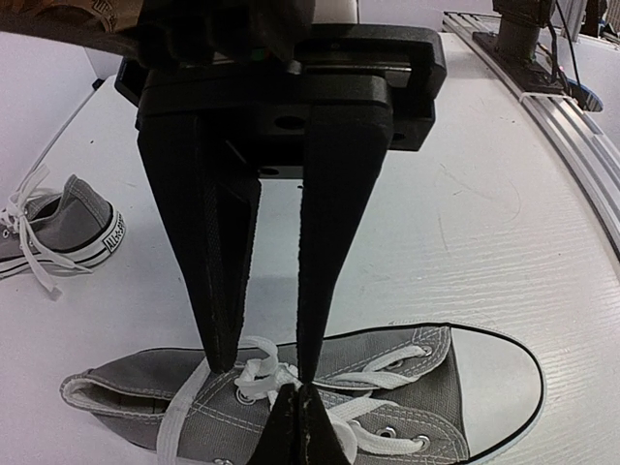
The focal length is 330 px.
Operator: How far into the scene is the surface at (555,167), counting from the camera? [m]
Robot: 0.265 m
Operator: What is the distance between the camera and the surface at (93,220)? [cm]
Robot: 24.1 cm
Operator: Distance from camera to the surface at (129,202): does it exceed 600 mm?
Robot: No
